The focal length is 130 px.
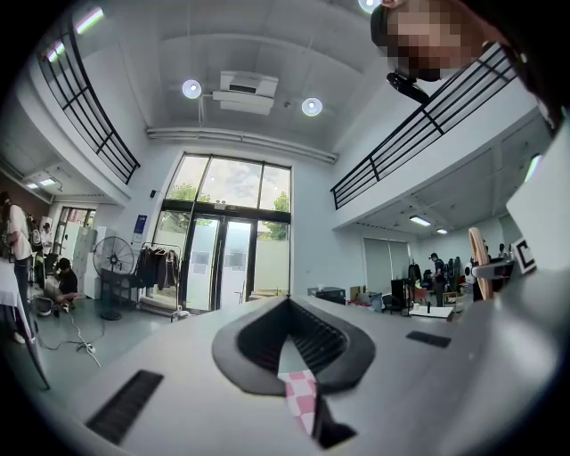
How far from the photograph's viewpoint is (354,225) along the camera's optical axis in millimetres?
3983

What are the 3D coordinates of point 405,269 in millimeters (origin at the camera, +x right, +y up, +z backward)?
(4994, -1693, -4396)

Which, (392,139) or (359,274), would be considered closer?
(392,139)

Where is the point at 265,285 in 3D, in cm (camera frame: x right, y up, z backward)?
(-47.3, -133.6, -301.6)

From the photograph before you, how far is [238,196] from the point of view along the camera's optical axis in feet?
11.28

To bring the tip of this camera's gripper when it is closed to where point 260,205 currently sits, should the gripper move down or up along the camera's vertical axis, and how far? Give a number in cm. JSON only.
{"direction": "up", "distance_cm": 69.1}

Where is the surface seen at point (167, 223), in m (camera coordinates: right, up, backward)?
(-2.932, 0.145, -2.716)

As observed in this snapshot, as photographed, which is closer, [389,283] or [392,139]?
[392,139]

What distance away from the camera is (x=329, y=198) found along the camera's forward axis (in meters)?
3.98

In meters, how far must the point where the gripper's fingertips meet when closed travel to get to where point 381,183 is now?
2.90

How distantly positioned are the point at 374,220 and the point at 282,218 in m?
2.78

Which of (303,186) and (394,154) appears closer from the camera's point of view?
(394,154)

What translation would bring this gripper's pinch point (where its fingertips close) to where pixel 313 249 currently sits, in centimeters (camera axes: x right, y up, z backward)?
(68.2, -48.0, -324.8)

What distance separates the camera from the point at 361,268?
143.79 inches

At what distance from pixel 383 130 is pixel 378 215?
7.192ft

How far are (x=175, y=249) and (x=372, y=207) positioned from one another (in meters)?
4.21

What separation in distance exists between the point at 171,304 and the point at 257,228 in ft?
8.91

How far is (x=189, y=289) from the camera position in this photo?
8.198ft

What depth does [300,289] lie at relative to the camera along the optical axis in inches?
118.18

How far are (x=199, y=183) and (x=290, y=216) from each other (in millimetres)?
2710

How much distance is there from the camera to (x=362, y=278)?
3585 millimetres

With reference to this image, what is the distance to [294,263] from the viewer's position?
3.13 meters

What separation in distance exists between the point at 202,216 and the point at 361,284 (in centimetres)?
473.2

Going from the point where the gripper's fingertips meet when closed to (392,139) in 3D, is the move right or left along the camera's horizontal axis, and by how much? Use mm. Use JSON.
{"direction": "right", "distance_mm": 2163}

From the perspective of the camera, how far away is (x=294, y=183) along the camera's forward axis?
148.58 inches
